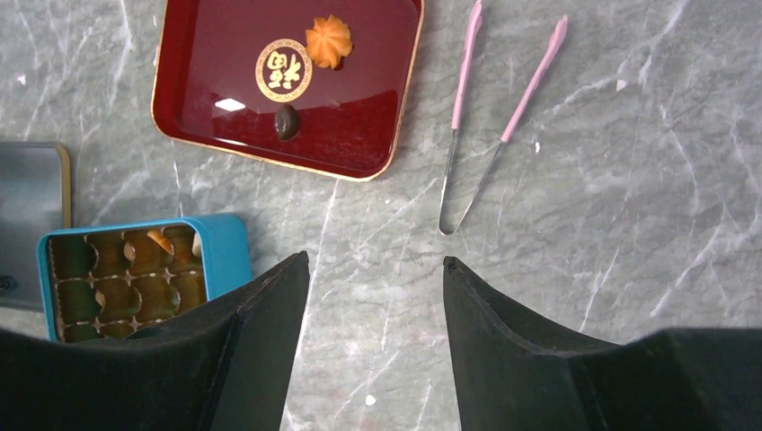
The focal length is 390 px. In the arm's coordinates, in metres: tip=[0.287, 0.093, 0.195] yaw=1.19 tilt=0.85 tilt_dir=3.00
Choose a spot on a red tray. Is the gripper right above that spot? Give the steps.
Red tray: pixel (220, 31)
Spot straight below the gripper: (439, 225)
Gap right in the picture ≈ -0.204 m
Gap up in the picture ≈ 0.178 m
Picture right, in the arm's axes = (cos(yaw), sin(yaw)) = (cos(1.19), sin(1.19)) = (0.372, 0.928)
Picture up, in the arm's axes = (-sin(yaw), cos(yaw)) = (-0.928, 0.372)
Move = gap right × picture right + gap up × picture up = -0.204 × (0.372, 0.928) + 0.178 × (-0.928, 0.372) = (-0.241, -0.123) m
Target = tip + move = (0.287, 0.093) + (-0.241, -0.123) = (0.046, -0.030) m
Length of the move = √((-0.241)² + (-0.123)²) = 0.271 m
Lined up (within 0.02 m)? 0.271 ≥ 0.02, so no
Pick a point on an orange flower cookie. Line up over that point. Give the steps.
Orange flower cookie: pixel (329, 38)
Spot straight below the gripper: (439, 225)
Gap right in the picture ≈ -0.090 m
Gap up in the picture ≈ 0.157 m
Picture right, in the arm's axes = (cos(yaw), sin(yaw)) = (cos(1.19), sin(1.19)) = (0.372, 0.928)
Picture up, in the arm's axes = (-sin(yaw), cos(yaw)) = (-0.928, 0.372)
Move = gap right × picture right + gap up × picture up = -0.090 × (0.372, 0.928) + 0.157 × (-0.928, 0.372) = (-0.179, -0.025) m
Target = tip + move = (0.287, 0.093) + (-0.179, -0.025) = (0.108, 0.068) m
Length of the move = √((-0.179)² + (-0.025)²) = 0.181 m
Lined up to begin with (within 0.02 m)? 0.181 ≥ 0.02, so no
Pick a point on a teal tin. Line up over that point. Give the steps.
Teal tin: pixel (128, 274)
Spot straight below the gripper: (439, 225)
Gap right in the picture ≈ -0.272 m
Gap up in the picture ≈ -0.047 m
Picture right, in the arm's axes = (cos(yaw), sin(yaw)) = (cos(1.19), sin(1.19)) = (0.372, 0.928)
Picture up, in the arm's axes = (-sin(yaw), cos(yaw)) = (-0.928, 0.372)
Move = gap right × picture right + gap up × picture up = -0.272 × (0.372, 0.928) + (-0.047) × (-0.928, 0.372) = (-0.058, -0.270) m
Target = tip + move = (0.287, 0.093) + (-0.058, -0.270) = (0.229, -0.177) m
Length of the move = √((-0.058)² + (-0.270)²) = 0.276 m
Lined up to begin with (within 0.02 m)? 0.276 ≥ 0.02, so no
